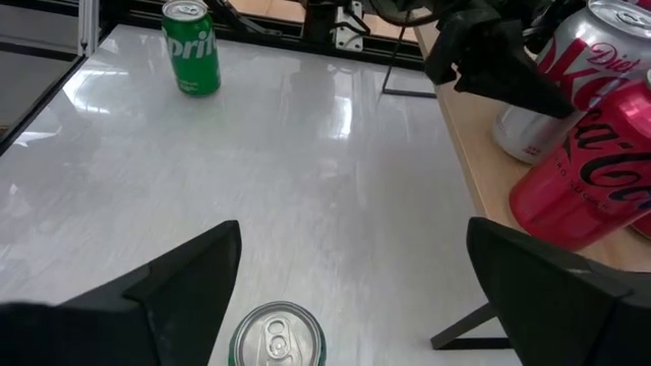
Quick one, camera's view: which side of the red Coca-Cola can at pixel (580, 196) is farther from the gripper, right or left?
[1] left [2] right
[2]
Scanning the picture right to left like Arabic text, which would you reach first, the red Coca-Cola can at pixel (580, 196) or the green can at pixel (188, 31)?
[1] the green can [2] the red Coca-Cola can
[2]
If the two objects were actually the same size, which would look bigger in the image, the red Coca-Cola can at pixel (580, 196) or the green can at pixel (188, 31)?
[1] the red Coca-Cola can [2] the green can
[1]
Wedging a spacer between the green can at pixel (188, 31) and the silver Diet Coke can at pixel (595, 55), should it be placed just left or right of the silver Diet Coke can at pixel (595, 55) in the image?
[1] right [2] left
[2]
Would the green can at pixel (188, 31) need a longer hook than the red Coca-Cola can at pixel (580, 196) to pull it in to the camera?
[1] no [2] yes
[2]
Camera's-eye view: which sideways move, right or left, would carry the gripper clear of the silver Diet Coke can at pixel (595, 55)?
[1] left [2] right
[1]
